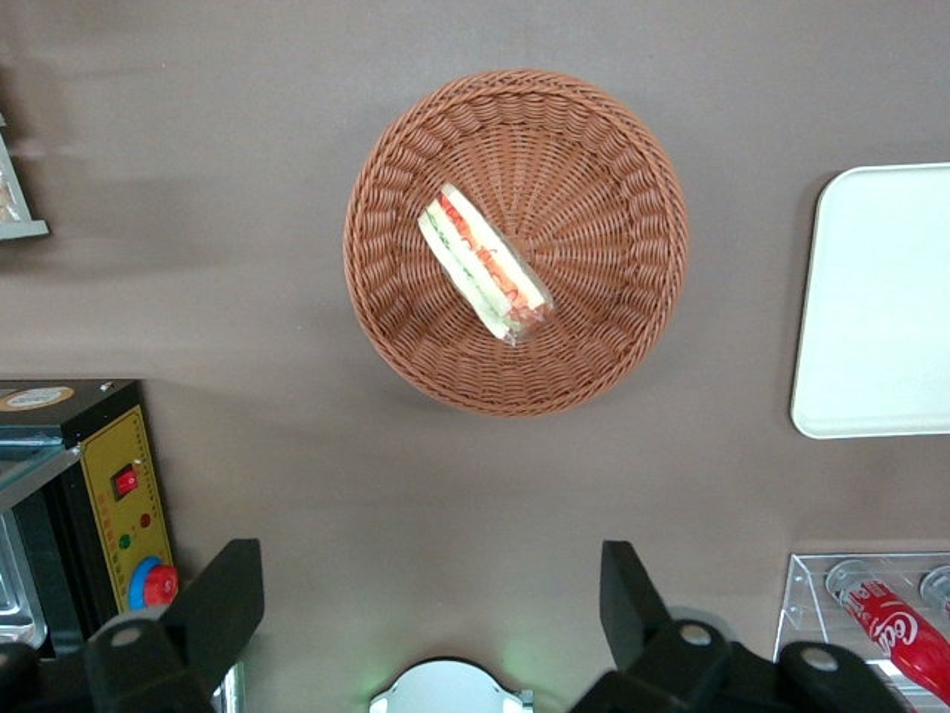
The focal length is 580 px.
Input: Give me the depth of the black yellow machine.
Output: 499 millimeters
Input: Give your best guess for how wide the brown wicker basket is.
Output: 288 millimeters
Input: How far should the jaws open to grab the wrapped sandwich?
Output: 54 millimeters
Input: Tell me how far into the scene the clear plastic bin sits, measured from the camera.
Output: 668 millimeters
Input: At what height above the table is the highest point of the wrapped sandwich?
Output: 131 millimeters
